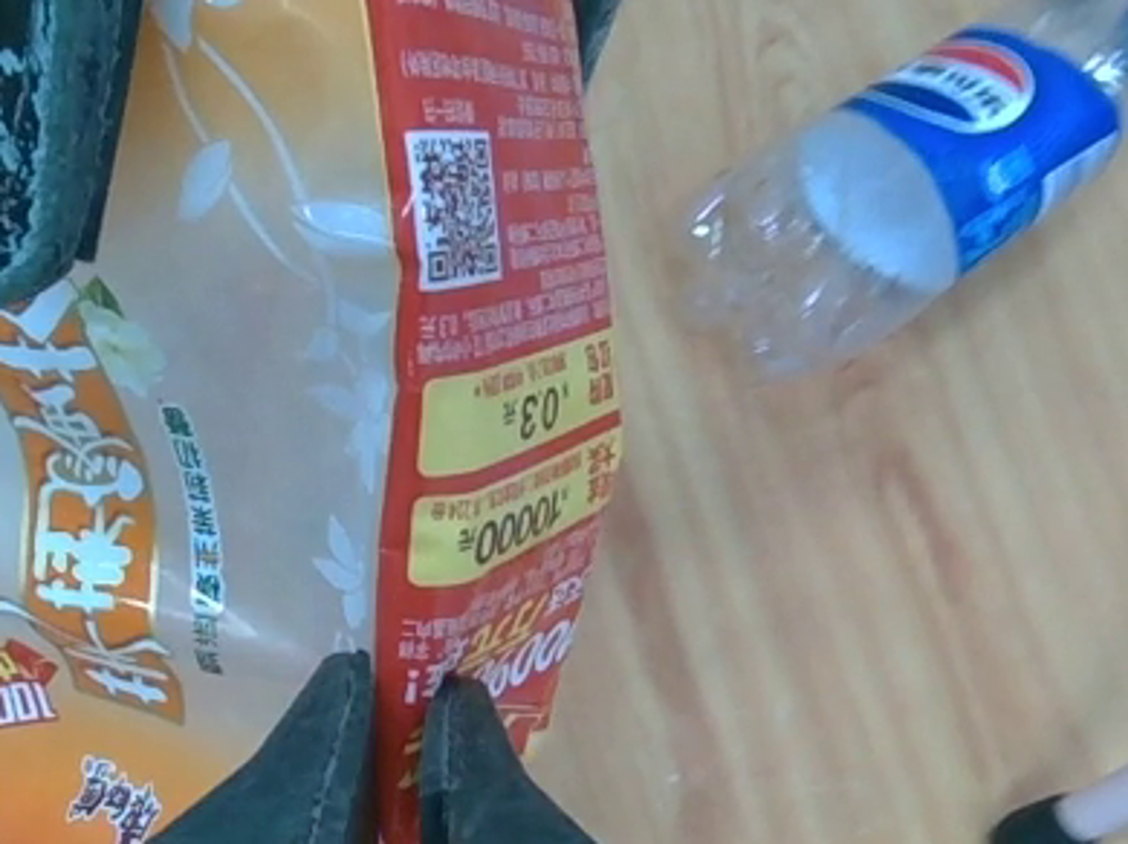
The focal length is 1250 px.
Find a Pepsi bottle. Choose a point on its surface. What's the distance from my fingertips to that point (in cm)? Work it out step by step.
Where the fingertips would meet: at (406, 698), depth ~ 14.9 cm
Pepsi bottle: at (880, 200), depth ~ 35.9 cm
Ahead = object depth - fingertip depth = 35.9 - 14.9 = 21.0 cm
Right of the fingertips ~ 12.9 cm
Down from the fingertips ~ -11.9 cm
Total distance = sqrt(ahead**2 + right**2 + down**2) = sqrt(21.0**2 + 12.9**2 + (-11.9)**2) = 27.4 cm
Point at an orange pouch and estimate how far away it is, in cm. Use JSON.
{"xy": [174, 481], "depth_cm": 13.7}
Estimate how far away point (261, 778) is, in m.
0.107
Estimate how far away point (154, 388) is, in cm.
12.9
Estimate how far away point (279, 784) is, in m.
0.104
